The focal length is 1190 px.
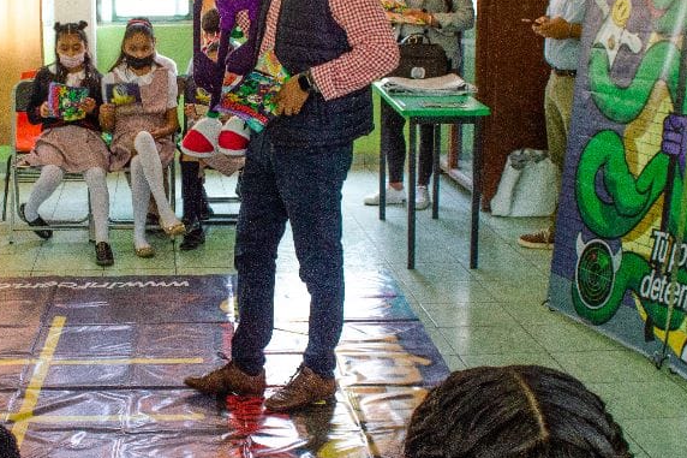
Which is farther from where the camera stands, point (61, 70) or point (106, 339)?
point (61, 70)

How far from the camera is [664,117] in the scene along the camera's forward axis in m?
4.07

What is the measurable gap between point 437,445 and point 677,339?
3.12 metres

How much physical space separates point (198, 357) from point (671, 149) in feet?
5.68

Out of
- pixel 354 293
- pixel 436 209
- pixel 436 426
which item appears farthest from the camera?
pixel 436 209

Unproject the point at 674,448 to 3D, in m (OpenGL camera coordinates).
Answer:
(0.92, -0.61, -3.46)

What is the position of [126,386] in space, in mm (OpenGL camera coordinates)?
(-709, -516, -3856)

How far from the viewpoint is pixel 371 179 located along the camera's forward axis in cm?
766

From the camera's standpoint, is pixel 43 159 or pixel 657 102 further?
pixel 43 159

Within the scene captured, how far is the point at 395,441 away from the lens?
3481 mm

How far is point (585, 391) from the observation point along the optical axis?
1.10 m

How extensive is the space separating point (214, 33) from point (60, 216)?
246 cm

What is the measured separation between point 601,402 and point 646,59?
3.23 meters

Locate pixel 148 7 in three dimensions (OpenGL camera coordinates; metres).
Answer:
(-1.31, 1.48, -7.87)

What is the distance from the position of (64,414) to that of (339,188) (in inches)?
43.1

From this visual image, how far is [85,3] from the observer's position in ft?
24.8

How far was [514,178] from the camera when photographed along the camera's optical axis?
21.0 ft

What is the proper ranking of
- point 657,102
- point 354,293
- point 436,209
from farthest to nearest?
1. point 436,209
2. point 354,293
3. point 657,102

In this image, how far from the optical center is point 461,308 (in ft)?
15.7

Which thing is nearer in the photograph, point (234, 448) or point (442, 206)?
point (234, 448)

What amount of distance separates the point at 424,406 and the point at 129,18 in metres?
7.20

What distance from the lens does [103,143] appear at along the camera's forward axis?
5.72 m

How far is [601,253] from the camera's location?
174 inches
